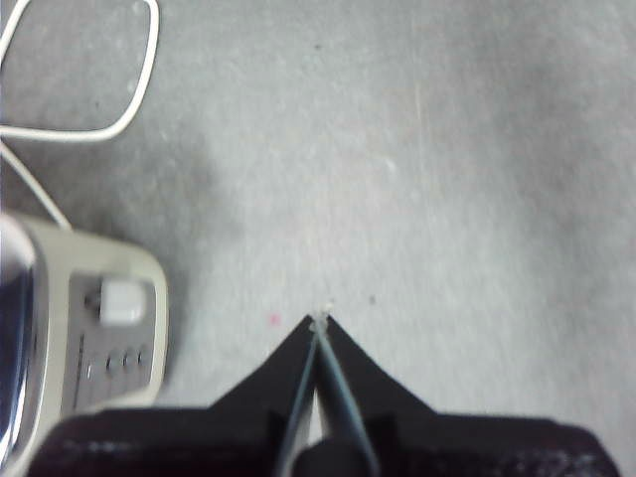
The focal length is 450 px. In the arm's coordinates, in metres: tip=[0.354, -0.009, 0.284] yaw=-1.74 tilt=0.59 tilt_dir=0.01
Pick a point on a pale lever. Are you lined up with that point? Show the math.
Pale lever: pixel (122, 301)
Spot straight below the gripper: (358, 329)
Offset right in the picture ≈ -0.135 m
Offset up in the picture ≈ 0.014 m
Picture right, in the arm's axes = (cos(yaw), sin(yaw)) = (cos(-1.74), sin(-1.74)) = (-0.168, -0.986)
Picture up, in the arm's axes = (-sin(yaw), cos(yaw)) = (0.986, -0.168)
Move = offset right * picture right + offset up * picture up = -0.135 * (-0.168, -0.986) + 0.014 * (0.986, -0.168) = (0.036, 0.131) m
New position = tip + move = (0.354, -0.009) + (0.036, 0.131) = (0.390, 0.122) m
Length of the move = sqrt(0.036^2 + 0.131^2) = 0.136 m
Lined up (within 0.02 m)? 0.136 >= 0.02, so no
